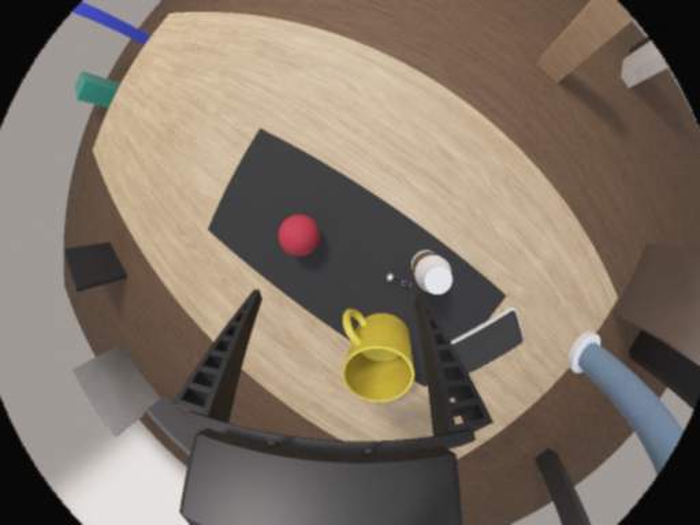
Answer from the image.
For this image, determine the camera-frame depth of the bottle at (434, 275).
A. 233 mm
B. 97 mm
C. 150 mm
A

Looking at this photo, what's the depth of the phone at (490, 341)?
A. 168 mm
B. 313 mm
B

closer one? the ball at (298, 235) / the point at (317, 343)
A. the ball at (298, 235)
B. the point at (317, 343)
A

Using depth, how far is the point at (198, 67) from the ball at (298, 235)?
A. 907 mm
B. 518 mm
B

